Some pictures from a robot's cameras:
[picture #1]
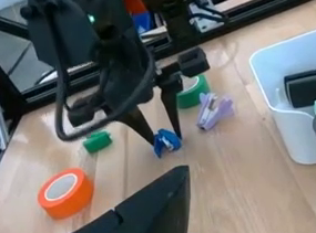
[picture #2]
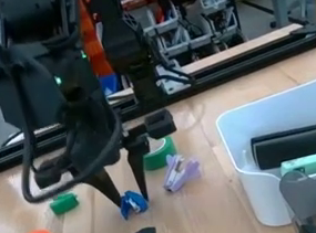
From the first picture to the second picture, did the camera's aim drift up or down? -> up
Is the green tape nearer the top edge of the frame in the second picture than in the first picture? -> no
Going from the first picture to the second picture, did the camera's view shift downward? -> no
